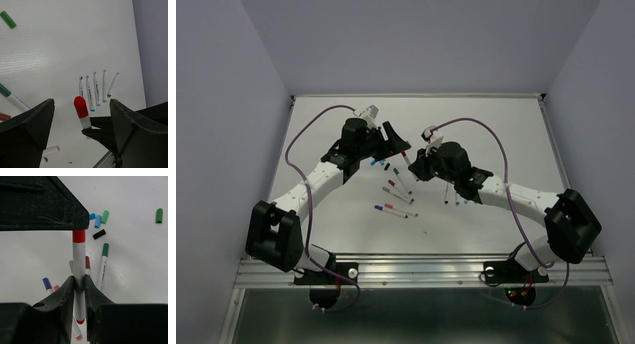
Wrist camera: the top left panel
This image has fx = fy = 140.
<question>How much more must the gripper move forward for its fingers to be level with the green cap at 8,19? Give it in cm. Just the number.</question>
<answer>17.9</answer>
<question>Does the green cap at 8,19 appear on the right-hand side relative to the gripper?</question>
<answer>No</answer>
